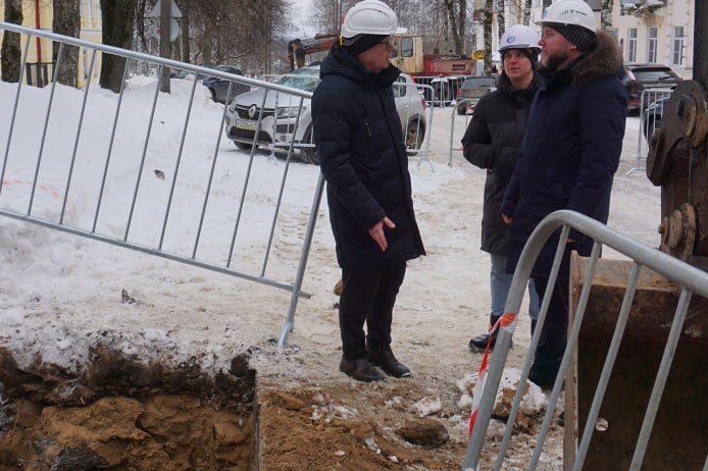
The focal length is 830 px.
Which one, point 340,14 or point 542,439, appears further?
point 340,14

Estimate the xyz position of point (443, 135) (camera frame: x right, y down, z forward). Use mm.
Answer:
(2098, -2405, 19881)

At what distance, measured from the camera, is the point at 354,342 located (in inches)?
164

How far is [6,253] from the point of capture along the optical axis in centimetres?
497

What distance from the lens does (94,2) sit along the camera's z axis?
44.2 metres

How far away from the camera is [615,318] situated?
2564 millimetres

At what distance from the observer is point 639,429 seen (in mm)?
2709

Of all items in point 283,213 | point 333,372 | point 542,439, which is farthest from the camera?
point 283,213

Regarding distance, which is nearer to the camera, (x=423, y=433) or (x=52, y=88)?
(x=423, y=433)

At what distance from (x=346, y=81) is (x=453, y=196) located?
22.3 feet

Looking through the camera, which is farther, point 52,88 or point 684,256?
point 52,88

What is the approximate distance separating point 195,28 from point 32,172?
31.4 m

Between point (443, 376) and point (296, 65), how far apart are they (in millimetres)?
51684

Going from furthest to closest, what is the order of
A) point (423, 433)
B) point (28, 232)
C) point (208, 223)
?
point (208, 223), point (28, 232), point (423, 433)

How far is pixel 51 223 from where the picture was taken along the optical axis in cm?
470

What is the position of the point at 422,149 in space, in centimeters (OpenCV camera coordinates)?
(113, -145, 1392)

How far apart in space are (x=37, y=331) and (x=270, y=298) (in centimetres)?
165

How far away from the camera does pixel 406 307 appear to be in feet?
18.5

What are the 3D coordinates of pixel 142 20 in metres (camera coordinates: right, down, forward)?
(-6.20, -6.28, 23.48)

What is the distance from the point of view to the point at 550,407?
2.27 m

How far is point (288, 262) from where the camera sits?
656cm

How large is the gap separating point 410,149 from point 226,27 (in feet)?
51.7

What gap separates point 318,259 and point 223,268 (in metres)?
2.15
